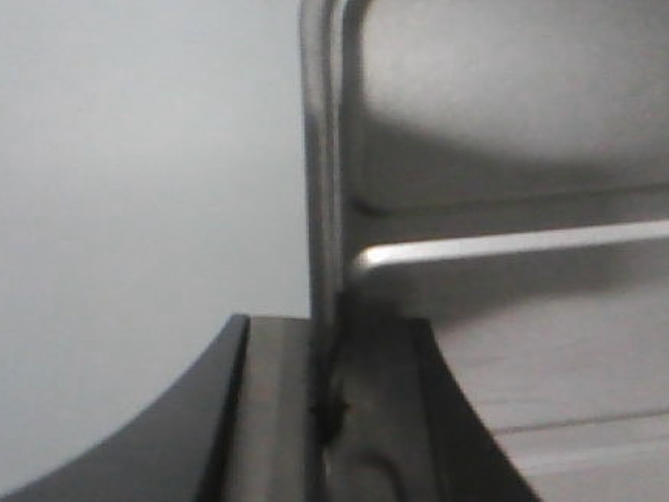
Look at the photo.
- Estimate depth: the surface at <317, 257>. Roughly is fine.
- 11 cm
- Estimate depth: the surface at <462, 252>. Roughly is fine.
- 12 cm
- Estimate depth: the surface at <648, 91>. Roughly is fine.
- 12 cm
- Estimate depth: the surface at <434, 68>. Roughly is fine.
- 11 cm
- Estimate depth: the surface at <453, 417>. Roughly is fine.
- 9 cm
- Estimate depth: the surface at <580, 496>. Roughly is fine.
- 16 cm
